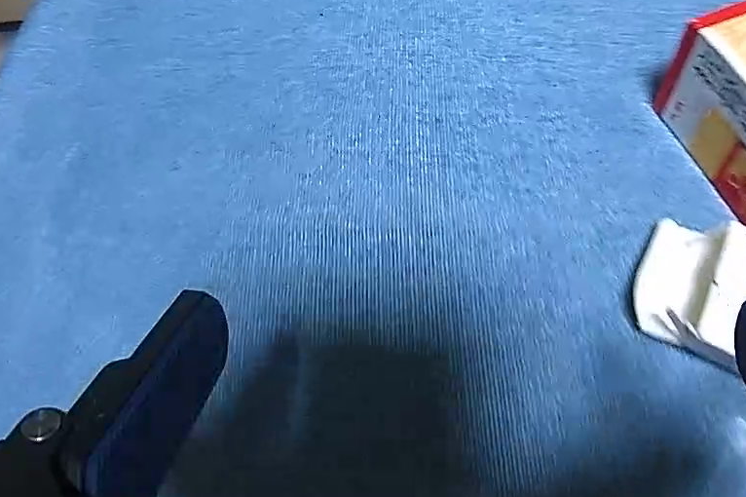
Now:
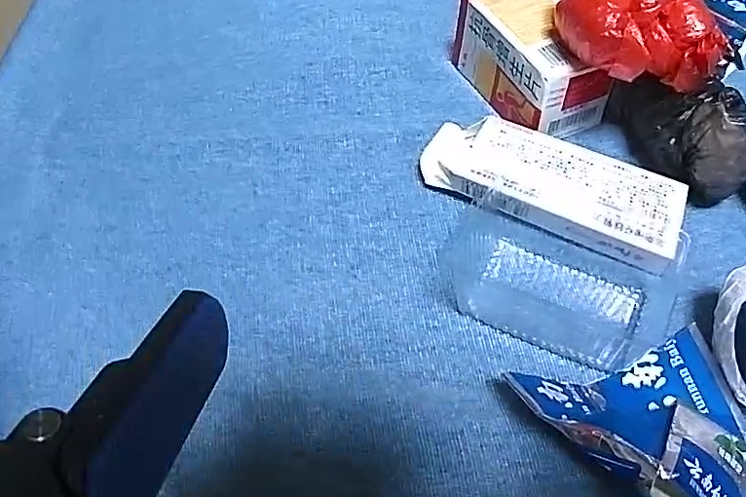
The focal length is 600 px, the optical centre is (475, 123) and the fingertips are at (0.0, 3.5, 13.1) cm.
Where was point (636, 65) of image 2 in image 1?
out of view
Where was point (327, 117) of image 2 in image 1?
[480, 195]
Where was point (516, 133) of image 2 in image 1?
out of view
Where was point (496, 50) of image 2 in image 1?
[741, 116]
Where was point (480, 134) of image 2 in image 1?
[725, 257]
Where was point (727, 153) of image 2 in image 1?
out of view
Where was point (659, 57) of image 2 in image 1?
out of view
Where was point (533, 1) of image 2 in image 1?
out of view
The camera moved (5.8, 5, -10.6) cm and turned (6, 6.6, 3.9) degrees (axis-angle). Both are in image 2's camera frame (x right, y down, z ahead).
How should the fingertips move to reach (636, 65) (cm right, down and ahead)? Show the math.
In image 1: out of view, so can't triangulate
Depth ≈ 25.4 cm
Right of the camera ≈ 7.0 cm
Down from the camera ≈ -2.5 cm
From the fingertips = (right, down, depth) − fingertips = (7.0, -2.5, 25.4) − (0.0, 3.5, 13.1) = (7.0, -6.0, 12.3) cm
If I closed now, would that point be between the fingertips? no
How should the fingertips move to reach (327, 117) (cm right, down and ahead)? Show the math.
In image 1: (480, 195)
Lens distortion: small
Corrected for the turn = (480, 195) rotated by (-6, -6.6, -3.9) degrees = (417, 262)
Disparity in y = 262 − 117 = 145 px
Pixels from centre = 262 − 123 = 139 px
Depth = (focal length × move down − pixels from centre × move ahead) / disparity = (600 × 5 − 139 × (-10.6)) / 145 = (3000 − (-1473.4)) / 145 = 4473.4 / 145 = 30.9 cm
Right of the camera = (x − centre x) × depth / focal length = (327 − 475) × 30.9 / 600 = -7.6 cm
Down from the camera = (y − centre y) × depth / focal length = (117 − 123) × 30.9 / 600 = -0.3 cm
From the fingertips = (right, down, depth) − fingertips = (-7.6, -0.3, 30.9) − (0.0, 3.5, 13.1) = (-7.6, -3.8, 17.8) cm
If I closed now, would that point be between the fingertips? no
